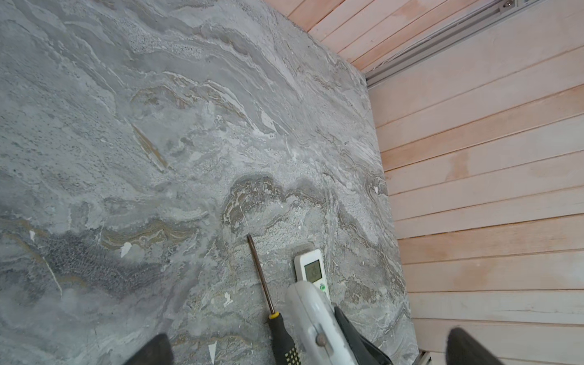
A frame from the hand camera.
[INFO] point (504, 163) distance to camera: 61.1 centimetres
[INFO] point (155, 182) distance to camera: 28.8 centimetres
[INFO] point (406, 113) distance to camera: 75.9 centimetres
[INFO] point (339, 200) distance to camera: 53.4 centimetres
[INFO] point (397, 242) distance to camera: 69.6 centimetres
